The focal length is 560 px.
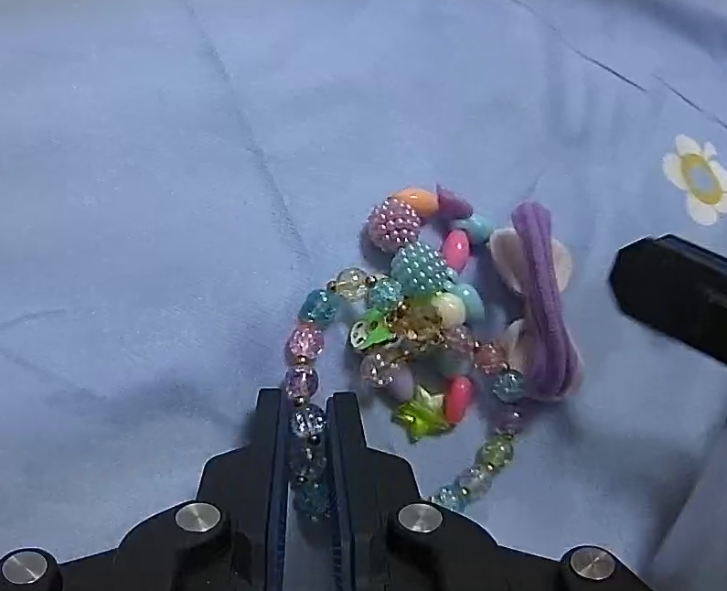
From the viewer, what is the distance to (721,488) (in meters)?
0.147

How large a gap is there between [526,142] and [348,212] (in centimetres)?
7.4

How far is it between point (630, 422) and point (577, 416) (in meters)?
0.020

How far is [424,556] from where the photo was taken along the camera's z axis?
7.5 centimetres

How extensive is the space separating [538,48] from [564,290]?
0.105m

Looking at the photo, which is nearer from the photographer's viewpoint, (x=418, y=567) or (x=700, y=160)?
(x=418, y=567)

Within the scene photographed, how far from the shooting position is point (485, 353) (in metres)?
0.136

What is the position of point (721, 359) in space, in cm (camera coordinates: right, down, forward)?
(8.1, 1.5, 10.8)

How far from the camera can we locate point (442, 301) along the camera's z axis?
13.3 centimetres

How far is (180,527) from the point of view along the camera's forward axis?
7.6cm

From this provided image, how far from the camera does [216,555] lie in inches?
2.95

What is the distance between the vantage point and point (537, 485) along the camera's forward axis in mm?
134

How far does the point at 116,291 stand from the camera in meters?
0.118

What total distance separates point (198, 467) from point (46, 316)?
0.155 feet

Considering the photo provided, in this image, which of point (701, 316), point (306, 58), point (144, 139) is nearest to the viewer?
point (701, 316)

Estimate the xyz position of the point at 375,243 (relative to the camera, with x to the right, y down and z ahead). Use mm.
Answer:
(3, -13, 144)

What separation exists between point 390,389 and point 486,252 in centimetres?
4.8

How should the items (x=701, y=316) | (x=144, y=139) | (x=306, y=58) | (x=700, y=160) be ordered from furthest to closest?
(x=700, y=160)
(x=306, y=58)
(x=144, y=139)
(x=701, y=316)

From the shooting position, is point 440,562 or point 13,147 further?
point 13,147

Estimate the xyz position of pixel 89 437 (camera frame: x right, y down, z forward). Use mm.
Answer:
(-56, 30, 105)

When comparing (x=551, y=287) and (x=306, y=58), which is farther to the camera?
(x=306, y=58)

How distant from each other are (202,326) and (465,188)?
0.086m

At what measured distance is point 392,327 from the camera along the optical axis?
0.131 meters
